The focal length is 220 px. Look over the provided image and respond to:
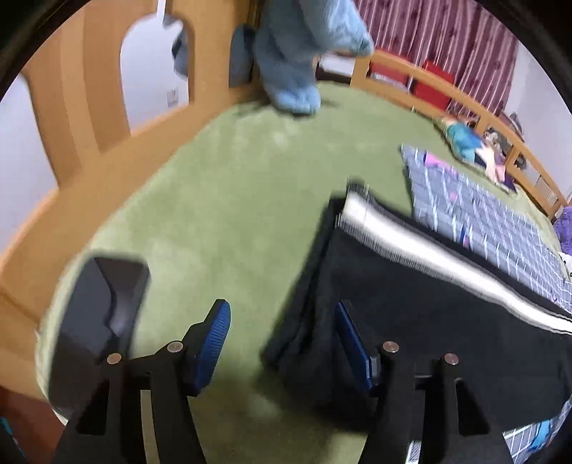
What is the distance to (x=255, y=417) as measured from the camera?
4.15 inches

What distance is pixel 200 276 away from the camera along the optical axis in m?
0.161

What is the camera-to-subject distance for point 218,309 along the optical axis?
0.103m

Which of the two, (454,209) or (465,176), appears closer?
(454,209)

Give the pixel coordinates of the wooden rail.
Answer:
(89, 118)

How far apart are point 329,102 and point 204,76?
17.68 inches

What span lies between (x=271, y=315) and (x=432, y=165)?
49.0 cm

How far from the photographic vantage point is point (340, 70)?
1.237 m

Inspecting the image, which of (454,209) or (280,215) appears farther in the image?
(454,209)

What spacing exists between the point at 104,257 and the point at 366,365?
0.668 ft

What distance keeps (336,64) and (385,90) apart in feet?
2.969

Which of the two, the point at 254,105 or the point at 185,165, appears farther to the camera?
the point at 254,105

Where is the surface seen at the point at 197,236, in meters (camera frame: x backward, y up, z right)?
(-0.183, 0.011, -0.074)

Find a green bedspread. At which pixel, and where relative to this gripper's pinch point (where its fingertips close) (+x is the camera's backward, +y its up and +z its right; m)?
(232, 178), offset (-0.113, 0.116, -0.058)

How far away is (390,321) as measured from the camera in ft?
0.507

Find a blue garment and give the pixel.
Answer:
(296,53)

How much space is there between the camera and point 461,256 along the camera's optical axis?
0.209 metres

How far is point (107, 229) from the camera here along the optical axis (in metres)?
0.171

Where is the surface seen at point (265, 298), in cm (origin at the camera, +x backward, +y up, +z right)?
(-16.0, -3.7, -1.3)

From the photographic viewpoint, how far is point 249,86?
41.1 centimetres
